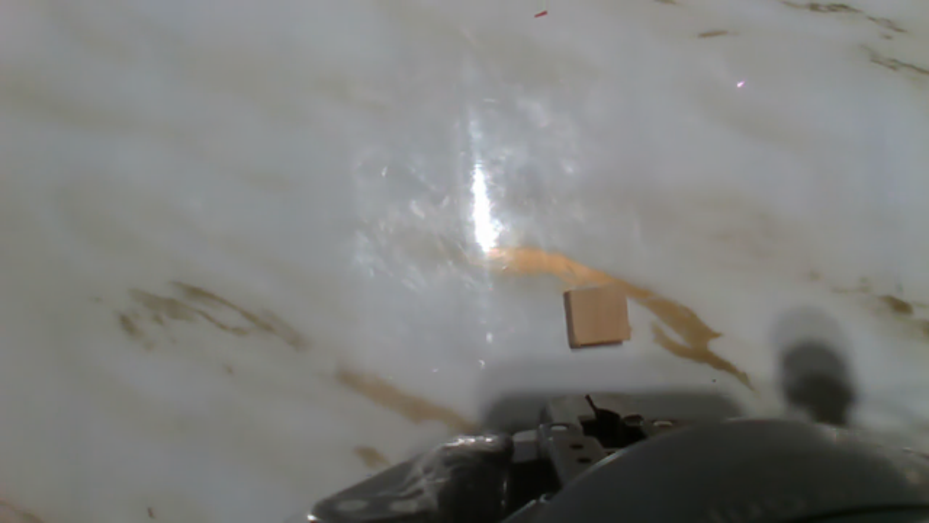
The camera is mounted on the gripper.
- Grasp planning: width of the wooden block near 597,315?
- 0.022 metres.
